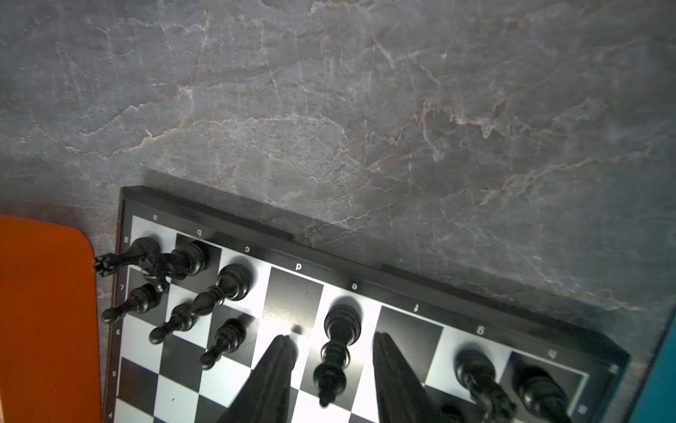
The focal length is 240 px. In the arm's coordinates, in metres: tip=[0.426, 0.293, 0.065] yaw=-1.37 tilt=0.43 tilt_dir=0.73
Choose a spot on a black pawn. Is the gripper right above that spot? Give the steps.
Black pawn: pixel (231, 333)
Where the gripper would land: (340, 311)
Gap right in the picture ≈ -0.063 m
Gap up in the picture ≈ -0.020 m
Picture right, in the arm's axes = (cos(yaw), sin(yaw)) = (cos(-1.37), sin(-1.37)) = (0.199, -0.980)
Picture up, in the arm's axes = (-sin(yaw), cos(yaw)) = (0.980, 0.199)
Move = gap right · picture right + gap up · picture up = -0.063 · (0.199, -0.980) + (-0.020) · (0.980, 0.199) = (-0.032, 0.058) m
New position = tip + move = (0.426, 0.293) + (-0.032, 0.058) = (0.394, 0.351) m
Distance to move = √((-0.032)² + 0.058²) = 0.066 m
Lined up (within 0.02 m)? 0.066 ≥ 0.02, so no
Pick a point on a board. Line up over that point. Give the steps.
Board: pixel (160, 386)
Where the gripper would land: (340, 311)
Gap right in the picture ≈ -0.124 m
Gap up in the picture ≈ -0.067 m
Picture right, in the arm's axes = (cos(yaw), sin(yaw)) = (cos(-1.37), sin(-1.37)) = (0.199, -0.980)
Picture up, in the arm's axes = (-sin(yaw), cos(yaw)) = (0.980, 0.199)
Move = gap right · picture right + gap up · picture up = -0.124 · (0.199, -0.980) + (-0.067) · (0.980, 0.199) = (-0.090, 0.108) m
New position = tip + move = (0.426, 0.293) + (-0.090, 0.108) = (0.336, 0.401) m
Distance to move = √((-0.090)² + 0.108²) = 0.141 m
Lined up before the move (within 0.02 m)? 0.141 ≥ 0.02, so no
